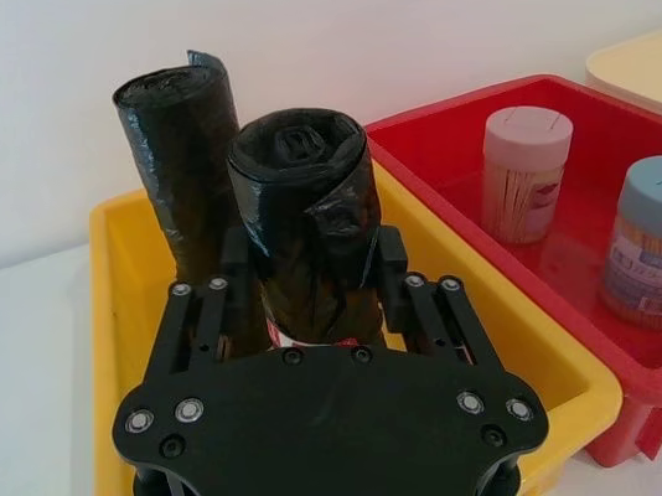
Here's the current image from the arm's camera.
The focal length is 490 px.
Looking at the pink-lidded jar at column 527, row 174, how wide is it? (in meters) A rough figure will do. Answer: 0.05 meters
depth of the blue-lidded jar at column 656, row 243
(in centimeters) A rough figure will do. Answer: 25 centimeters
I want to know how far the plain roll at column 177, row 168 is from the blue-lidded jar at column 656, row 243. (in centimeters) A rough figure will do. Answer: 24 centimeters
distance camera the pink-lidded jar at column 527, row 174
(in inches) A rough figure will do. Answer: 13 inches
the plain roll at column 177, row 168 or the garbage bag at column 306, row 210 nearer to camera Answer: the garbage bag
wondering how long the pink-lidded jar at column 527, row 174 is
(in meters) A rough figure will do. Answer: 0.10 meters
